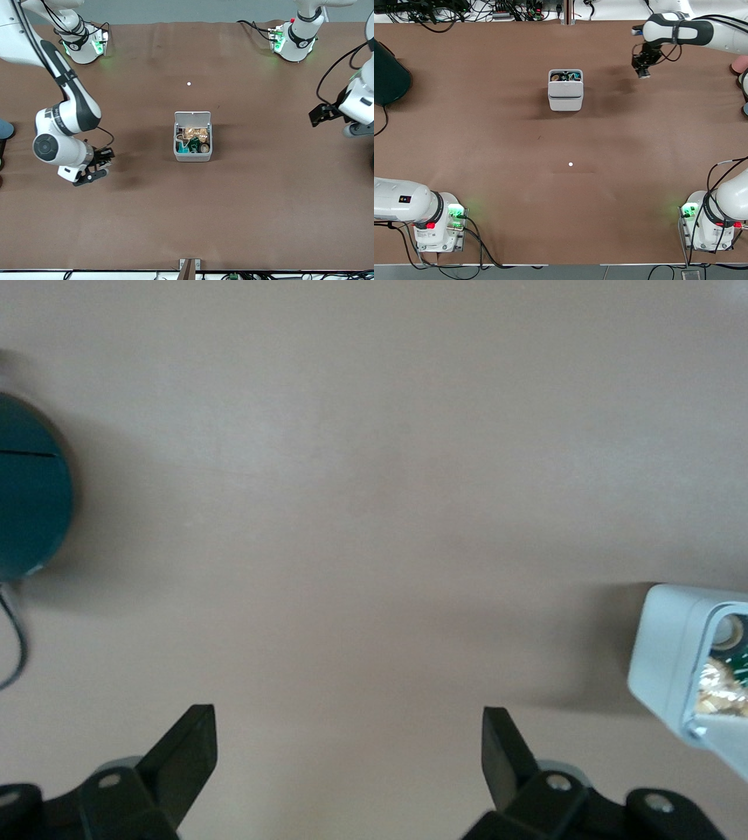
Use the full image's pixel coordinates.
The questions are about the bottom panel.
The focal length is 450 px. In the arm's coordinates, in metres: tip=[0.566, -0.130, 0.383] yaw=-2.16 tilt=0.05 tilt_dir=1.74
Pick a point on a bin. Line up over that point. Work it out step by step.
Bin: pixel (684, 663)
Spot straight below the gripper: (380, 577)
Offset right in the picture ≈ 0.303 m
Offset up in the picture ≈ -0.074 m
Picture right, in the arm's axes = (cos(yaw), sin(yaw)) = (cos(-2.16), sin(-2.16)) = (-0.556, -0.831)
Picture up, in the arm's axes = (-sin(yaw), cos(yaw)) = (0.831, -0.556)
Move = offset right × picture right + offset up × picture up = 0.303 × (-0.556, -0.831) + (-0.074) × (0.831, -0.556) = (-0.230, -0.211) m
Goal = tip + move = (0.566, -0.130) + (-0.230, -0.211) = (0.336, -0.341) m
Distance to move = √((-0.230)² + (-0.211)²) = 0.312 m
Lined up before the move (within 0.02 m)? 0.312 ≥ 0.02, so no
